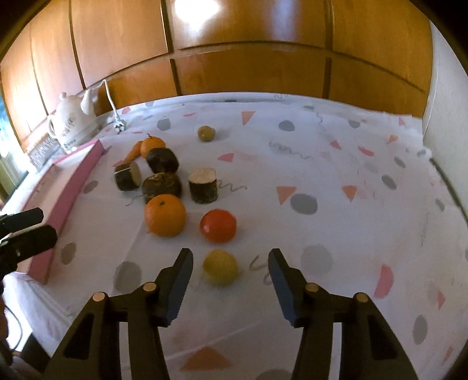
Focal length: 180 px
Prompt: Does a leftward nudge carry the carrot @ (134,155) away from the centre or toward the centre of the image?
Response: away from the centre

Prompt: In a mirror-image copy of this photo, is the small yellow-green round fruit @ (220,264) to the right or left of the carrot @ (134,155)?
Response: left

